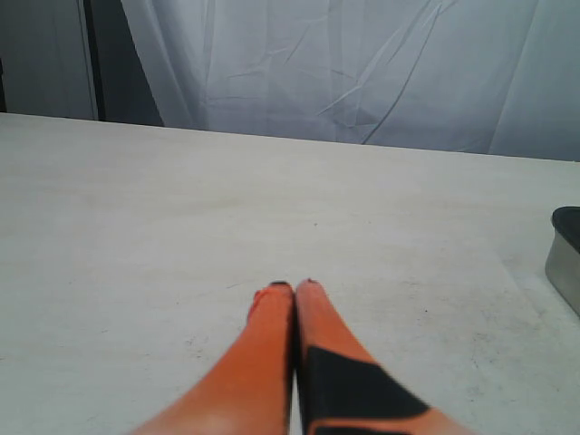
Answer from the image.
Seen from the camera, the spot at pixel (500,266) lies at a depth of 46 centimeters.
Between the spot at pixel (327,114) and the spot at pixel (411,270), the more distant from the lens is the spot at pixel (327,114).
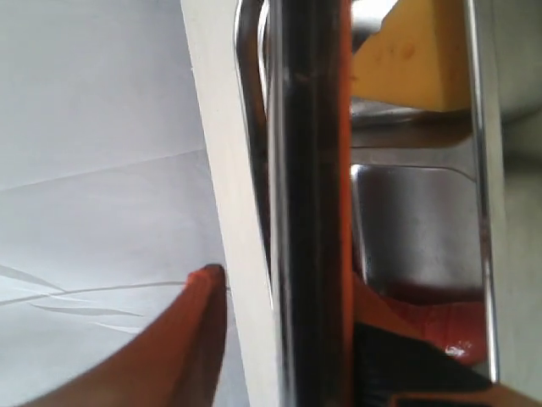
Seen from the camera, the spot at pixel (491,220) lies at a depth of 12 centimeters.
Between the spot at pixel (41,108) and the spot at pixel (236,371), the more distant from the lens is the spot at pixel (236,371).
